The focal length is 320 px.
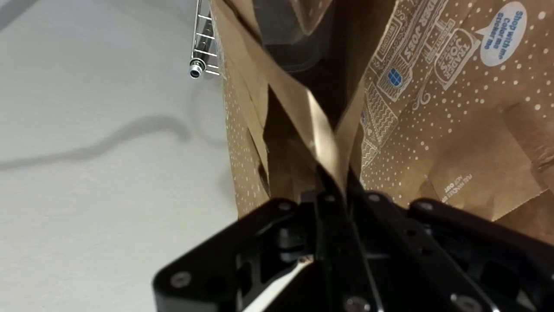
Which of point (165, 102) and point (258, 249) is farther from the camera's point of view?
point (165, 102)

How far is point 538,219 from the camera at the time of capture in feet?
1.02

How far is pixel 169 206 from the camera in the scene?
18.99 inches

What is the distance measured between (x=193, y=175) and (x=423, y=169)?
355 millimetres

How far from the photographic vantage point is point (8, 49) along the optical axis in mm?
536

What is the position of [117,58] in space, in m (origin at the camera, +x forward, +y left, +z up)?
(0.628, 0.319, 0.194)

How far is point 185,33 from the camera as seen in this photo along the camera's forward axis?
2.530ft

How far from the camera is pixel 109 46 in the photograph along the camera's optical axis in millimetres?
639

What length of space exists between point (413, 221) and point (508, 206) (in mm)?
204

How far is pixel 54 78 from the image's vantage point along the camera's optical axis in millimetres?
539

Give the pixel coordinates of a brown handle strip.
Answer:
(324,142)

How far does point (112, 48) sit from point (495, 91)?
2.148ft

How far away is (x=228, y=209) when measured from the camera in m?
0.52

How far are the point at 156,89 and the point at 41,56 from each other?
192 mm

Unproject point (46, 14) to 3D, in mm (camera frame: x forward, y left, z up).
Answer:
(619, 453, 276)

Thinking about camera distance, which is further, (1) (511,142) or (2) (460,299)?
(1) (511,142)

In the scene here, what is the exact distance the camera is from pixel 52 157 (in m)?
0.46
